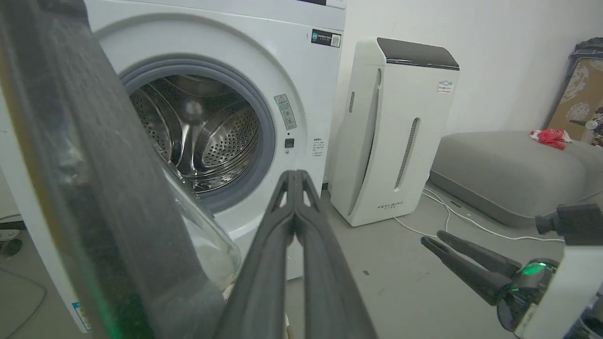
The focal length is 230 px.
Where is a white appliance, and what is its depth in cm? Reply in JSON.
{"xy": [405, 72], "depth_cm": 72.9}
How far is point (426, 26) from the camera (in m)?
1.056
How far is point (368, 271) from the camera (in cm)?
81.3
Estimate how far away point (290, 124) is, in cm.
51.8
